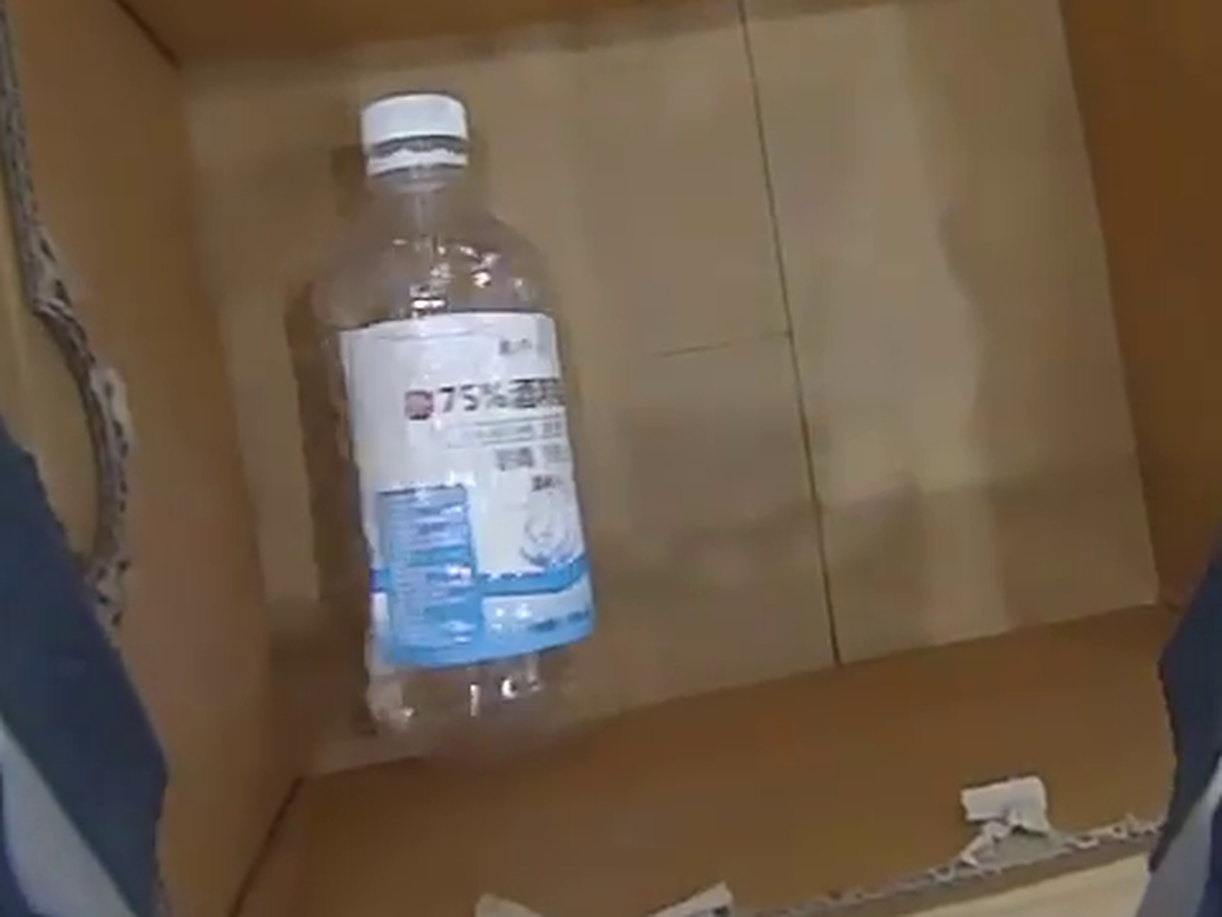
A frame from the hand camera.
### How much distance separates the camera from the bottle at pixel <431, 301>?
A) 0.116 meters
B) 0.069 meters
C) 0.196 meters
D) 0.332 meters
D) 0.332 meters

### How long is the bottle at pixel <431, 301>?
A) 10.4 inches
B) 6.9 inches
B) 6.9 inches

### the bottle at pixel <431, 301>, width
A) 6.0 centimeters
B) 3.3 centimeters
A) 6.0 centimeters

